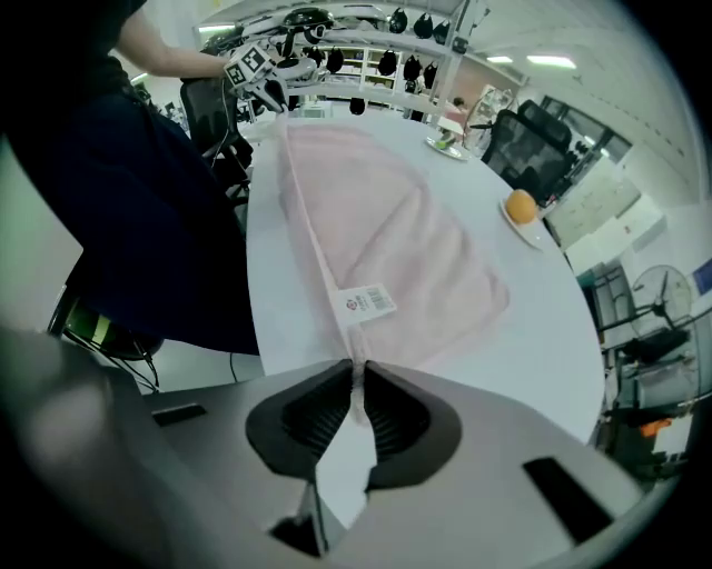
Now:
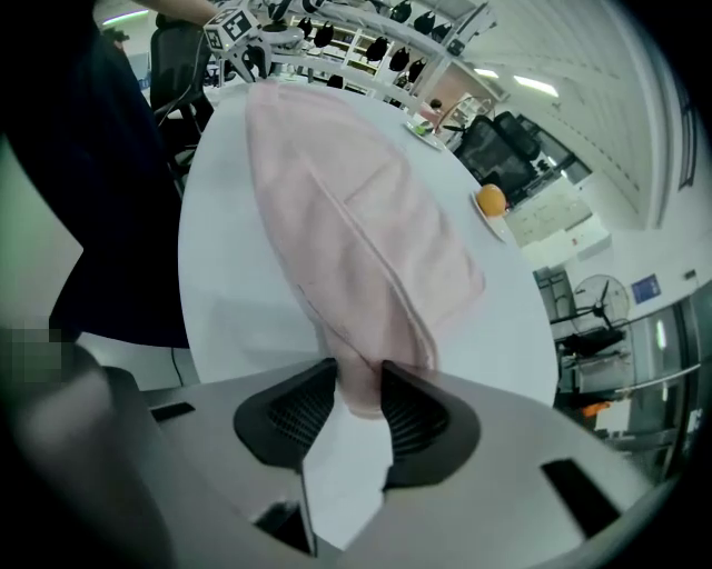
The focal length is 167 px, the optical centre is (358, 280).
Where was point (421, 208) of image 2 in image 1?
[441, 232]
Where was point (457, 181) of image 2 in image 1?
[485, 191]
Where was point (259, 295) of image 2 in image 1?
[308, 319]
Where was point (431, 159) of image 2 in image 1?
[455, 173]
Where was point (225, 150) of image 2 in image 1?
[271, 204]
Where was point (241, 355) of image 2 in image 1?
[295, 359]
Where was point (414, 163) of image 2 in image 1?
[436, 185]
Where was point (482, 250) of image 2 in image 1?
[509, 263]
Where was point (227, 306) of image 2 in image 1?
[286, 326]
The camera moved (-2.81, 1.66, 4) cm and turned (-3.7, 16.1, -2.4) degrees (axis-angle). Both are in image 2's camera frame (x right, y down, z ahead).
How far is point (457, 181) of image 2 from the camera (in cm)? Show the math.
In image 1: (485, 191)
Lens distortion: too large to triangulate
Estimated depth ≈ 34.0 cm
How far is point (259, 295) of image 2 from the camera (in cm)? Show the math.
In image 1: (308, 319)
Lens distortion: too large to triangulate
Estimated depth ≈ 11.1 cm
